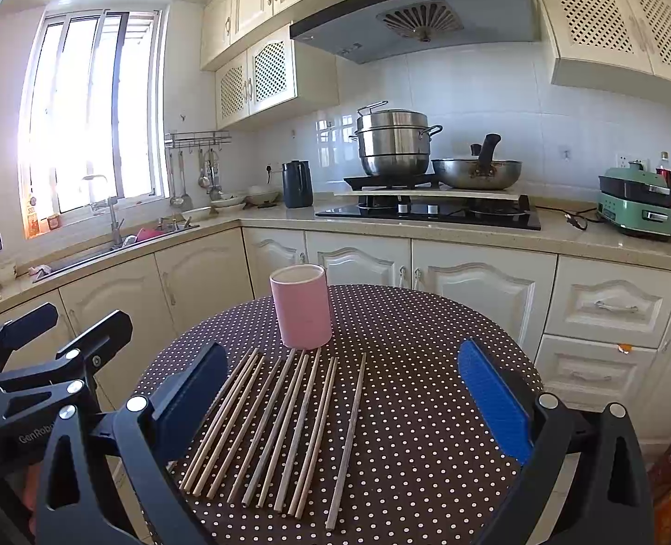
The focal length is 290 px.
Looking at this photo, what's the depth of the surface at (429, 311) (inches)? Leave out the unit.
19.5
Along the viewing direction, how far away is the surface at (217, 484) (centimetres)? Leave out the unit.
20.1
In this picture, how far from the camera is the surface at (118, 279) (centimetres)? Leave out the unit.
84.2
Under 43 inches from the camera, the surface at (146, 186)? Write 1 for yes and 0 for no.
0
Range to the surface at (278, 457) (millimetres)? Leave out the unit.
238
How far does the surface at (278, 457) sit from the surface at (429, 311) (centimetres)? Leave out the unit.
36.1
